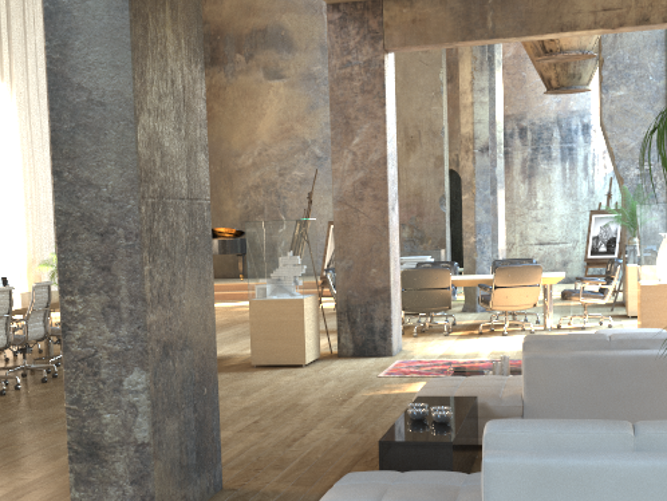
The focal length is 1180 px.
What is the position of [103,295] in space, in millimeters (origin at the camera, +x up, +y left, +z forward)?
(-211, 1091, 5526)

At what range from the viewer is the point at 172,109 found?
5980mm

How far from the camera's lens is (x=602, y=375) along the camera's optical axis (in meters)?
7.38

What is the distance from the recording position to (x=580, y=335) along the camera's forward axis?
7.56m

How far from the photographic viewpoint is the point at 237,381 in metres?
11.4

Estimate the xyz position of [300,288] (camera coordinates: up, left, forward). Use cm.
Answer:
(-148, 127, 4536)

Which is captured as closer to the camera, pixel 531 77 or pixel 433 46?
pixel 433 46

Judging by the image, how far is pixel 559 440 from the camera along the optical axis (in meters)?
4.31

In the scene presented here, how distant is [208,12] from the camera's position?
27730mm

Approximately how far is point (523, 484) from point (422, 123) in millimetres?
15965

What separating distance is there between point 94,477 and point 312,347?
23.4 ft

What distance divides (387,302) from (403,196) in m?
7.12

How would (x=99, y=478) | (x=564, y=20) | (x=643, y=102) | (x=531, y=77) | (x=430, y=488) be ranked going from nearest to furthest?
(x=430, y=488), (x=99, y=478), (x=564, y=20), (x=643, y=102), (x=531, y=77)

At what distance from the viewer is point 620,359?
290 inches

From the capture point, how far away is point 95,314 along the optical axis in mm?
5537

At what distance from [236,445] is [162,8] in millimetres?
3252

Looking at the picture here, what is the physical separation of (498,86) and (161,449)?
61.7 ft

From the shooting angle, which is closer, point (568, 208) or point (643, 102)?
point (643, 102)

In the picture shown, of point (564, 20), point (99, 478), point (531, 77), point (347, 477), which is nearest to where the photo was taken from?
point (347, 477)

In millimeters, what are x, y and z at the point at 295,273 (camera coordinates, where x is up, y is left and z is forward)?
(-477, 771, 23624)

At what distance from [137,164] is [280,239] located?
3649cm

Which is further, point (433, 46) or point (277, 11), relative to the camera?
point (277, 11)

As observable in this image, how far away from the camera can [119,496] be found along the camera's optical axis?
18.2 ft
